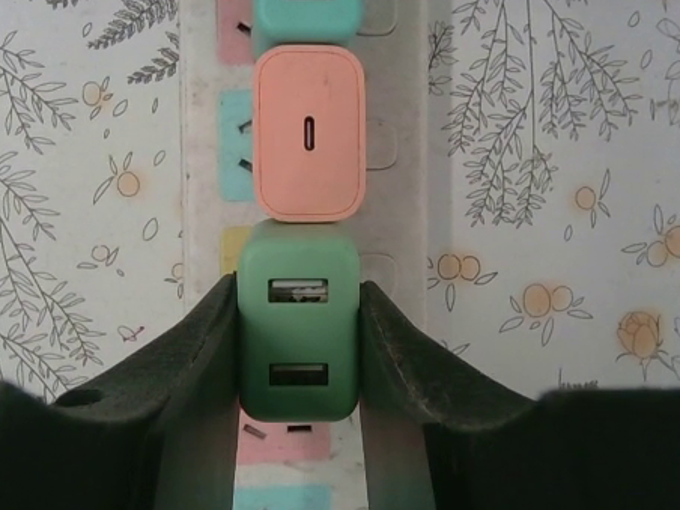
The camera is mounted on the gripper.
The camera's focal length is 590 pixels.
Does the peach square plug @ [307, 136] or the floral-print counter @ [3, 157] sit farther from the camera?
My answer is the floral-print counter.
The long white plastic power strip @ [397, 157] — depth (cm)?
Maybe 19cm.
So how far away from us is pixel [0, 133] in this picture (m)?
Close to 0.20m.
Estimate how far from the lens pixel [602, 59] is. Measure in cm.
Somewhere near 22cm.
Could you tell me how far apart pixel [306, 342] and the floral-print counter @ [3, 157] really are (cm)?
The distance is about 14cm.
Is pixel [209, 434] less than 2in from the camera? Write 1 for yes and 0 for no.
0
